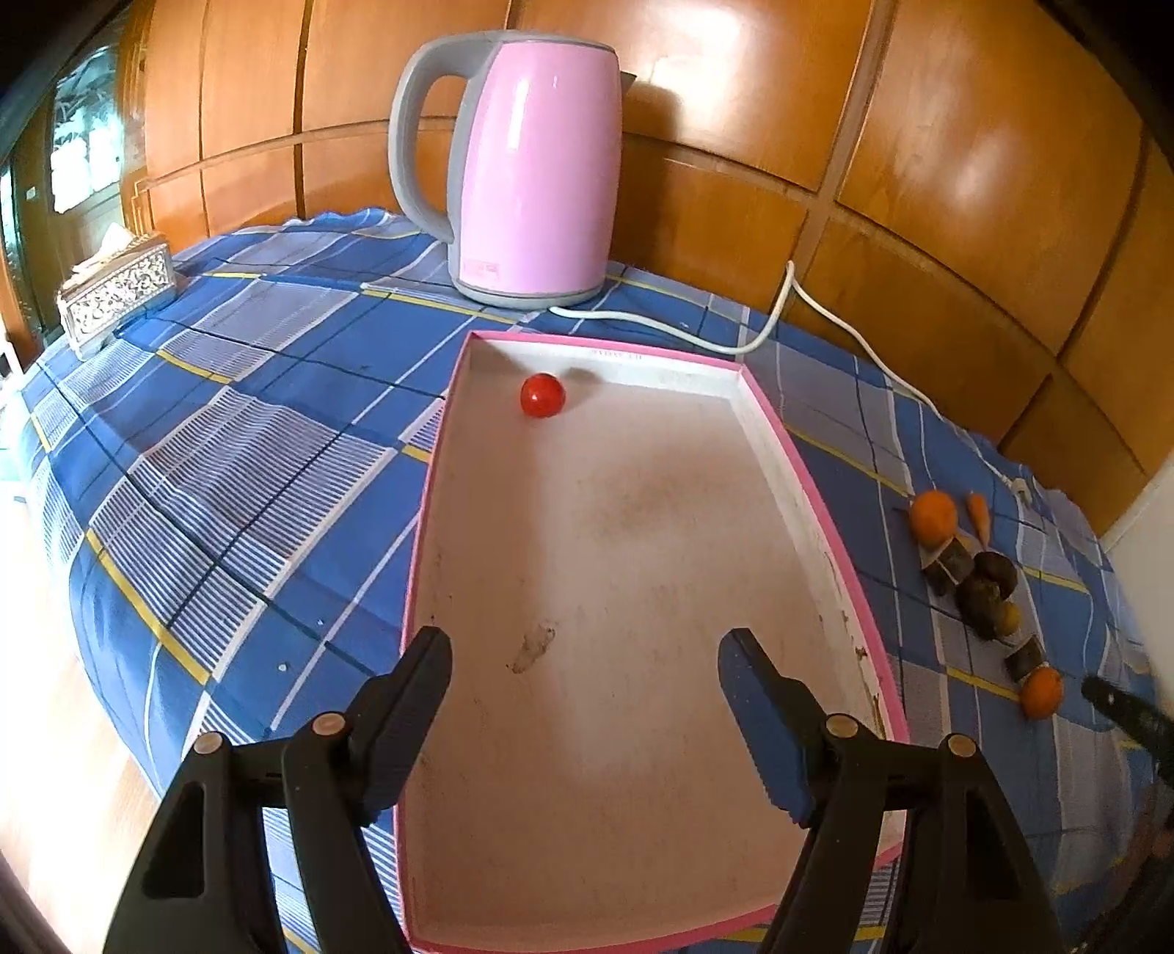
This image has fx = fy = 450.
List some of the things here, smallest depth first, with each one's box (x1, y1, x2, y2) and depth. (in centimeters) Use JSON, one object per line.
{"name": "white tray", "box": [396, 333, 908, 952], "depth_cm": 21.6}
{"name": "small brown block", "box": [922, 537, 974, 596], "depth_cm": 22.3}
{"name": "red cherry tomato", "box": [519, 373, 566, 418], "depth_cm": 24.3}
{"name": "orange fruit", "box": [908, 489, 958, 550], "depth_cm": 24.8}

